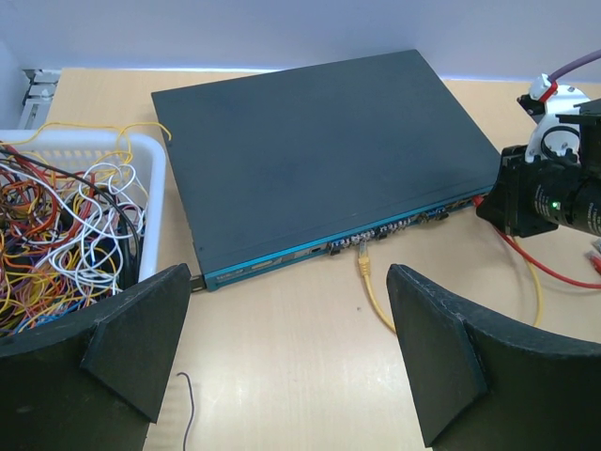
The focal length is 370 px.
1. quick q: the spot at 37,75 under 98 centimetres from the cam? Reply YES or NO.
YES
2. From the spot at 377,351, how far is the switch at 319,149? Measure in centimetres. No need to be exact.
26 centimetres
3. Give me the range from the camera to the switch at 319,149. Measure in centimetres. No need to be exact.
48 centimetres
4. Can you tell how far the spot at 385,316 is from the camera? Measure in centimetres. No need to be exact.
42 centimetres
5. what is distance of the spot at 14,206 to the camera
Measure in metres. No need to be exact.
0.35 metres
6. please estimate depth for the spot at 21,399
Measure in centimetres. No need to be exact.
6 centimetres
